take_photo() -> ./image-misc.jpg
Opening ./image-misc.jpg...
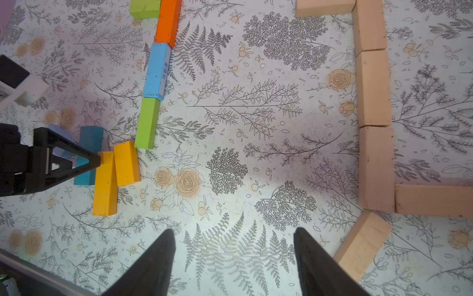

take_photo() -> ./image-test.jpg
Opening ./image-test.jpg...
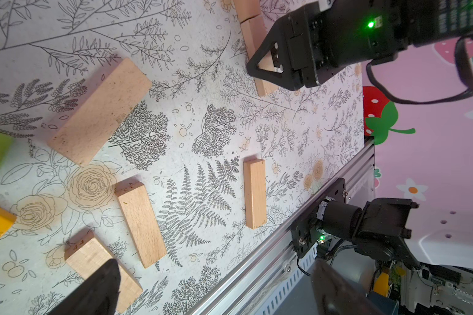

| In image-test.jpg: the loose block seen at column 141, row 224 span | 8.2 centimetres |
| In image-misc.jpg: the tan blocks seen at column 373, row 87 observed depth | 20.3 centimetres |
